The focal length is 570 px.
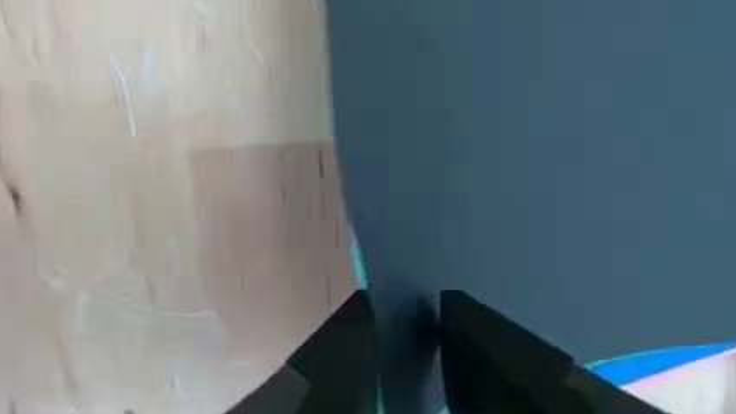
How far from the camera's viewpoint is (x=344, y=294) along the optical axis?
134 mm

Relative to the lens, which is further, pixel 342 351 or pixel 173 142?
pixel 173 142

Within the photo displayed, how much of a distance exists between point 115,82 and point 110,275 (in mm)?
39

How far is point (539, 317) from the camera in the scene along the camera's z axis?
5.44 inches

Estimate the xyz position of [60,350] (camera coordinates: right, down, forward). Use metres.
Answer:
(-0.063, 0.029, 0.113)

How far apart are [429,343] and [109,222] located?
0.070 m

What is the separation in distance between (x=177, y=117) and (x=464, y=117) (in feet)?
0.208

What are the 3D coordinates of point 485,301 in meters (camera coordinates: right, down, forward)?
(0.028, 0.022, 0.134)

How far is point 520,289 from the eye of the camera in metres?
0.136

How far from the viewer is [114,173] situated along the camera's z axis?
0.115 m

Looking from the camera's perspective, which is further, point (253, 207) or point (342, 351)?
point (253, 207)

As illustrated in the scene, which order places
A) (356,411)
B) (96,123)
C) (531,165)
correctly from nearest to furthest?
(356,411)
(96,123)
(531,165)

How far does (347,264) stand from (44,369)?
0.068 meters

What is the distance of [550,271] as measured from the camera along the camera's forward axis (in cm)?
13.8

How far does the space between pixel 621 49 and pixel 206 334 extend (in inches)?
4.65

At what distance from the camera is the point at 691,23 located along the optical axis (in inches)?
5.59

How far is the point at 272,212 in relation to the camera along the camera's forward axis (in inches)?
5.00

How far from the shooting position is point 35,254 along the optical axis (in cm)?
11.0

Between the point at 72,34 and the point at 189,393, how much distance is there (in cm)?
7.8

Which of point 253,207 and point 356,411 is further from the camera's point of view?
point 253,207

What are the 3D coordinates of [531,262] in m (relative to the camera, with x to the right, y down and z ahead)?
(0.039, 0.014, 0.136)

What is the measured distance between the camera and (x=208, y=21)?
0.393ft

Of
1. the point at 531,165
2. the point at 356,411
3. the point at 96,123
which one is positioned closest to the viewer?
the point at 356,411
